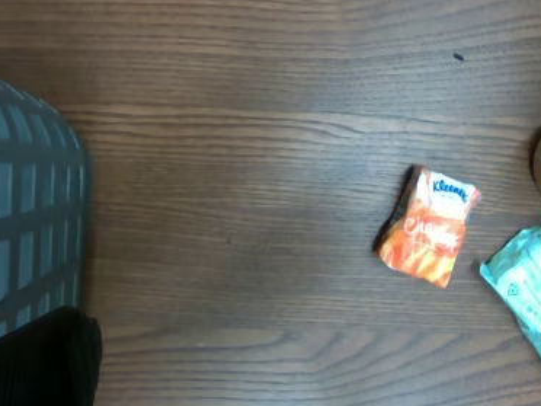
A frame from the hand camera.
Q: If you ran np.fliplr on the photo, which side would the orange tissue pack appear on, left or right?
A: left
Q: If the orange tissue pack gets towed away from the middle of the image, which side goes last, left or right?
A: left
